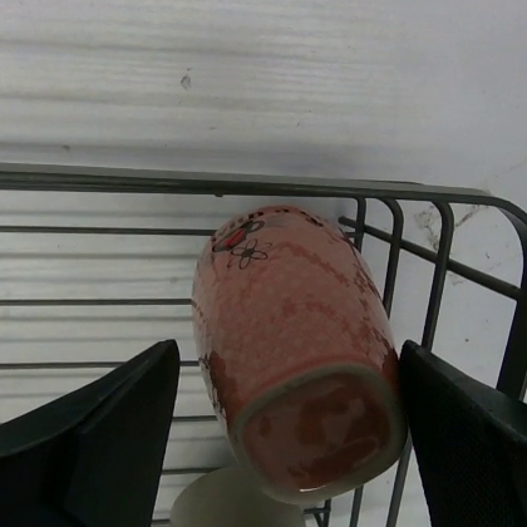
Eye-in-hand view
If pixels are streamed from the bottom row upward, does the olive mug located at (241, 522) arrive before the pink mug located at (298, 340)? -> yes
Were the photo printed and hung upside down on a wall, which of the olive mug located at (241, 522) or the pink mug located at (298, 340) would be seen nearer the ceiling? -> the olive mug
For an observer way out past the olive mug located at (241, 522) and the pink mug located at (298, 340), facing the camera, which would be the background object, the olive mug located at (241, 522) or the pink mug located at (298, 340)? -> the pink mug
